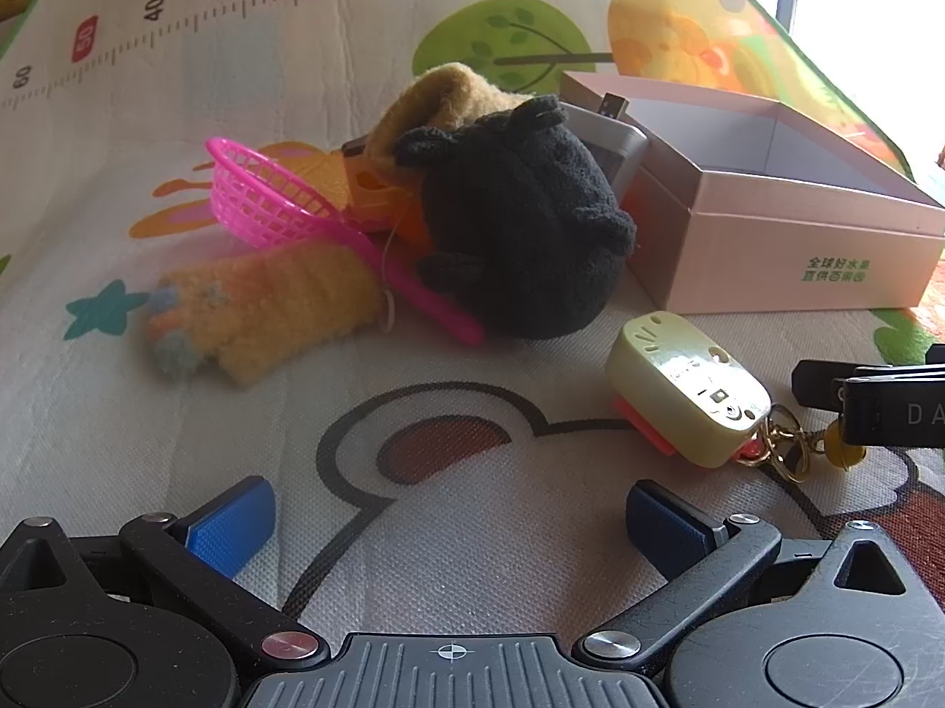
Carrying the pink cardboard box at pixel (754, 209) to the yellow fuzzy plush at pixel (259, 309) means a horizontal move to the left in the frame.
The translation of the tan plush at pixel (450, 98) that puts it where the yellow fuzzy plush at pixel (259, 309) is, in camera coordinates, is 2.8 in left, 3.2 in down and 0.1 in forward.
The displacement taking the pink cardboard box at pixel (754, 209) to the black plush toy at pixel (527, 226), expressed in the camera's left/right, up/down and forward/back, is 4.0 in left, 0.7 in down and 0.8 in back.
